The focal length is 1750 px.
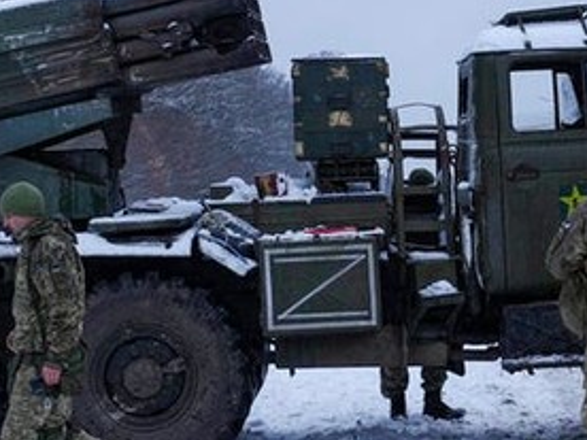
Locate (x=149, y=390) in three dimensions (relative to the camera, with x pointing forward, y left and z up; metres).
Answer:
(9.22, 0.76, -0.90)

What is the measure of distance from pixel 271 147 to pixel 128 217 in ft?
200

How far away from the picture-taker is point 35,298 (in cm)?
783

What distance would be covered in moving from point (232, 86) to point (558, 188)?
54561mm

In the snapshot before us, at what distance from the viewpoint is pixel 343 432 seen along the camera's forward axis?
1099 centimetres

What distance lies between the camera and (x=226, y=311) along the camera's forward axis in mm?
9371

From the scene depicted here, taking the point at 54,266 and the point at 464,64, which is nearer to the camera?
the point at 54,266

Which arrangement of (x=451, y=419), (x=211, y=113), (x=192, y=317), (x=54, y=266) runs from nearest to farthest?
(x=54, y=266) → (x=192, y=317) → (x=451, y=419) → (x=211, y=113)

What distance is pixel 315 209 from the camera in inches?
396

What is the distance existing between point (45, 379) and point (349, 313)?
216 centimetres

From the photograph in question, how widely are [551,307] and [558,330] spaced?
0.44 feet

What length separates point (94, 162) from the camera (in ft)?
32.9

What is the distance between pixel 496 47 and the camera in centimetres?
986

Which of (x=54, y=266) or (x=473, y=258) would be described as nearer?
(x=54, y=266)

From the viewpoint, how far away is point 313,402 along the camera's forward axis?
12739 mm

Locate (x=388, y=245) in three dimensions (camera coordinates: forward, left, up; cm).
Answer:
(986, -52, -14)

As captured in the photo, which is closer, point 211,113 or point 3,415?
point 3,415

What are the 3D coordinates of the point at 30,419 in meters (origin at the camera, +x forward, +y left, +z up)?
(7.73, 1.17, -0.90)

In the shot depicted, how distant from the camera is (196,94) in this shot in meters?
57.6

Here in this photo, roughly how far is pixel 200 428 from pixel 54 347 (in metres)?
1.67

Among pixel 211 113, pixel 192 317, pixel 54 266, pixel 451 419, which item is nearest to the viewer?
pixel 54 266

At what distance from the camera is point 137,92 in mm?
9803

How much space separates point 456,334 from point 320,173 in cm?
178
